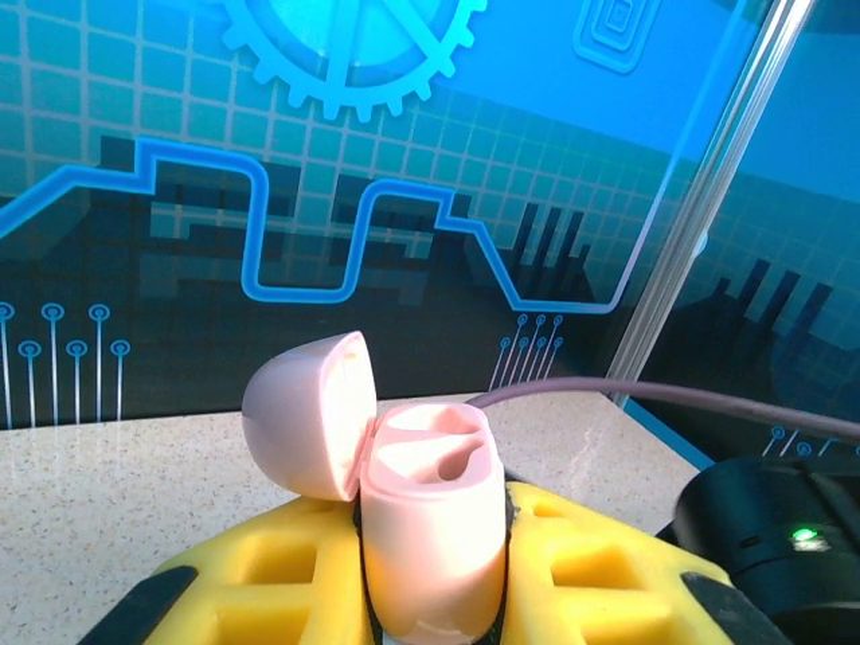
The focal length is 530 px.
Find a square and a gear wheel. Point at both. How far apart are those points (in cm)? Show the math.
Square: pixel (55, 93), depth ≈ 41.6 cm
Gear wheel: pixel (329, 90), depth ≈ 51.4 cm
Offset across the image ≈ 20.7 cm
Depth offset = 51.4 - 41.6 = 9.8 cm
Distance = √(offset across the image² + depth offset²) = √(20.7² + 9.8²) = 22.9 cm
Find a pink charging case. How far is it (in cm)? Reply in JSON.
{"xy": [422, 464], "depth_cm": 7.9}
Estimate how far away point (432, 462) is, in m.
0.080
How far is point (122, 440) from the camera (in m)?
0.528
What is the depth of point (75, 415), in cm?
53.4
